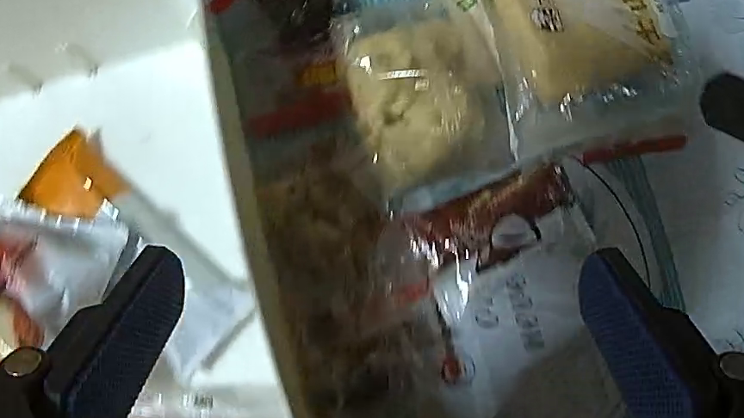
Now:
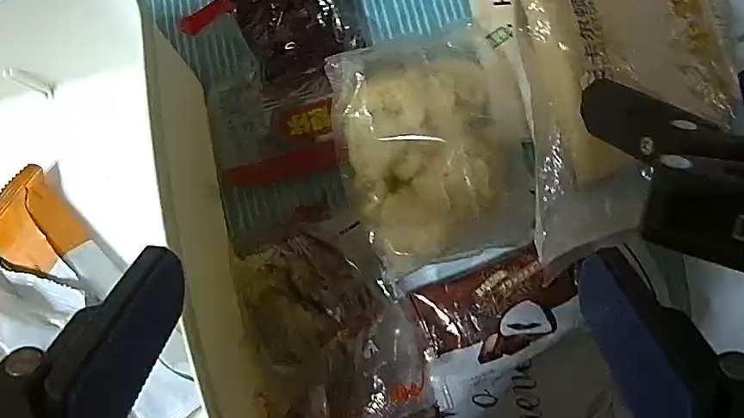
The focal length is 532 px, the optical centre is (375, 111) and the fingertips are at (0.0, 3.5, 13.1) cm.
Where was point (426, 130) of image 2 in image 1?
[413, 70]
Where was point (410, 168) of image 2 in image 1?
[402, 103]
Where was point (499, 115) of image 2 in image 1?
[471, 61]
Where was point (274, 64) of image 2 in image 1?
[287, 31]
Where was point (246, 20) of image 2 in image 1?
out of view
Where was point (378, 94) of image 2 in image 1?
[373, 44]
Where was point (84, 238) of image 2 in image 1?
[125, 189]
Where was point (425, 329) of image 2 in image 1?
[426, 245]
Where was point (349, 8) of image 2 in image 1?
out of view
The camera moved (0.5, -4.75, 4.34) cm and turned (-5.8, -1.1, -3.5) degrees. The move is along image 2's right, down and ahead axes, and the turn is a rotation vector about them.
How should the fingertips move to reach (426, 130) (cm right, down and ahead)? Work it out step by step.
In image 1: (413, 70)
Lens distortion: small
Corrected for the turn = (413, 70) rotated by (5.8, 1.1, 3.5) degrees = (428, 18)
Shift in y = 18 - 130 = -112 px
Pixels from centre = 18 - 111 = -93 px
Depth = (focal length * move down - pixels from centre * move ahead) / shift = (532 * (-4.75) - (-93) * 4.34) / (-112) = (-2527 - (-403.62)) / (-112) = -2123.38 / (-112) = 19.0 cm
Right of the camera = (x - centre x) * depth / focal length = (426 - 375) * 19.0 / 532 = 1.8 cm
Down from the camera = (y - centre y) * depth / focal length = (130 - 111) * 19.0 / 532 = 0.7 cm
From the fingertips = (right, down, depth) - fingertips = (1.8, 0.7, 19.0) - (0.0, 3.5, 13.1) = (1.8, -2.8, 5.9) cm
Between the fingers? no
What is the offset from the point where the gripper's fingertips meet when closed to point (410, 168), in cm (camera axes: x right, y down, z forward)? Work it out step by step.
In image 1: (402, 103)
Lens distortion: small
Corrected for the turn = (402, 103) rotated by (5.8, 1.1, 3.5) degrees = (415, 51)
Shift in y = 51 - 168 = -117 px
Pixels from centre = 51 - 111 = -60 px
Depth = (focal length * move down - pixels from centre * move ahead) / shift = (532 * (-4.75) - (-60) * 4.34) / (-117) = (-2527 - (-260.4)) / (-117) = -2266.6 / (-117) = 19.4 cm
Right of the camera = (x - centre x) * depth / focal length = (410 - 375) * 19.4 / 532 = 1.3 cm
Down from the camera = (y - centre y) * depth / focal length = (168 - 111) * 19.4 / 532 = 2.1 cm
From the fingertips = (right, down, depth) - fingertips = (1.3, 2.1, 19.4) - (0.0, 3.5, 13.1) = (1.3, -1.4, 6.3) cm
Between the fingers? no
